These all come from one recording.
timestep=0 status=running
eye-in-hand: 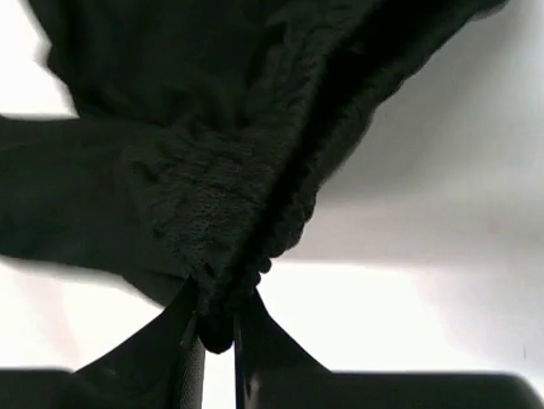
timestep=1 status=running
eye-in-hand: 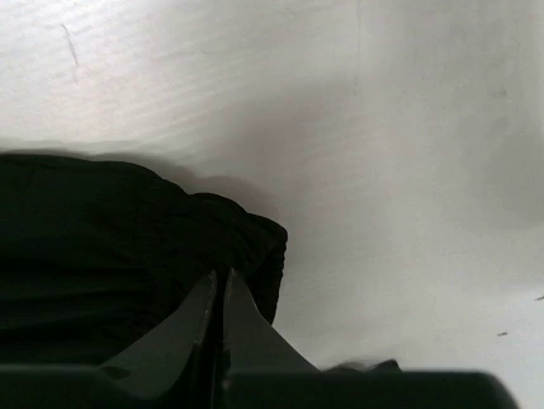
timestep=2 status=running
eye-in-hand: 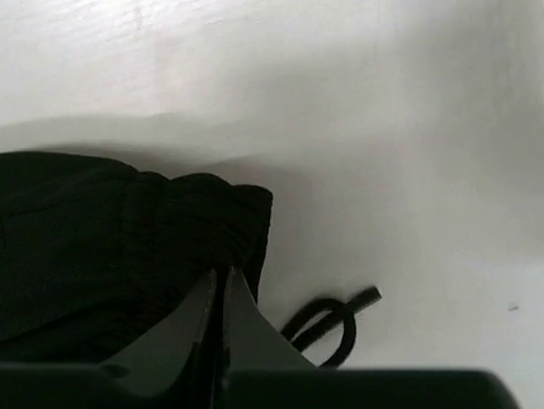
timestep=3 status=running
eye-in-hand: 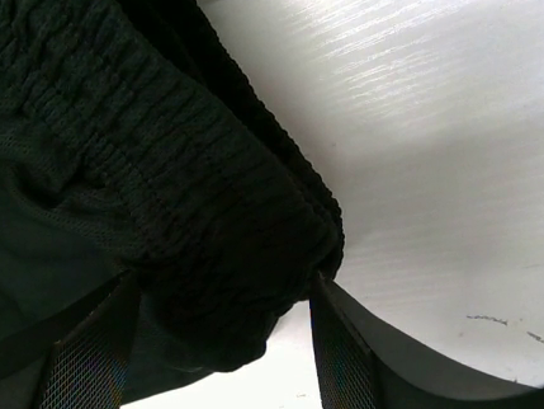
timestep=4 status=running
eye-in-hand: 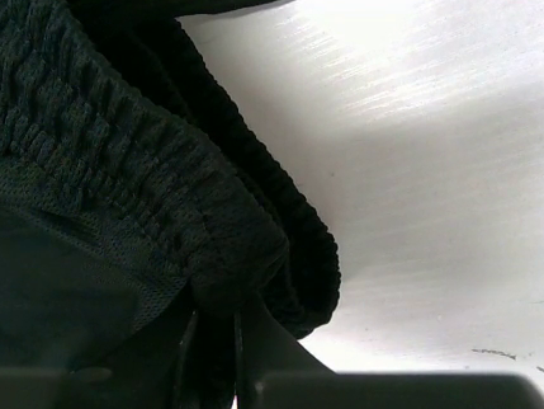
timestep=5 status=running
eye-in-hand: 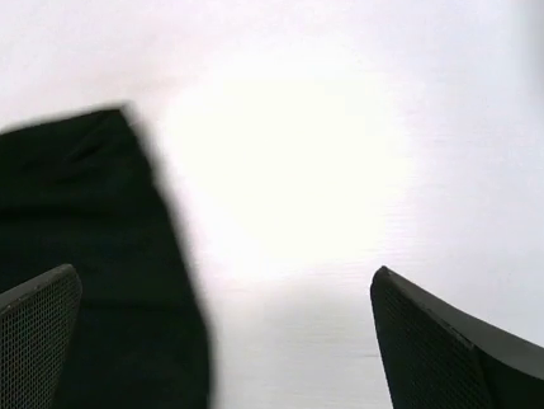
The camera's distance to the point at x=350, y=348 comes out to 15.0 in.
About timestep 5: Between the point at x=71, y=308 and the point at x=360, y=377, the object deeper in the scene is the point at x=360, y=377.
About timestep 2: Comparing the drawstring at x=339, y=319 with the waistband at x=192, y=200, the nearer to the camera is the waistband.
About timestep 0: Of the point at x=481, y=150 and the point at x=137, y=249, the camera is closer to the point at x=481, y=150.
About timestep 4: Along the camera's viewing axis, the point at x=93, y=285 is 7.6 in out.
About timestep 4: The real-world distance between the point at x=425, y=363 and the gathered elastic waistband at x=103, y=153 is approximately 6.0 in.
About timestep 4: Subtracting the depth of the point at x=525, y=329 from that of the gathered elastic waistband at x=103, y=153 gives -1.9 in.
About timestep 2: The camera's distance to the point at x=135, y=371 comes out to 2.9 in.
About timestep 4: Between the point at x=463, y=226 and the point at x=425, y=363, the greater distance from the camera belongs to the point at x=425, y=363.
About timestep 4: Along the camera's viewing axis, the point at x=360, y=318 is 7.9 in out.
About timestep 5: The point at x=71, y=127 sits 16.3 in from the camera.
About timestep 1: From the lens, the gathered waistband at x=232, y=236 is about 6.9 in away.
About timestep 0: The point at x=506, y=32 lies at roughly 8.8 in from the camera.
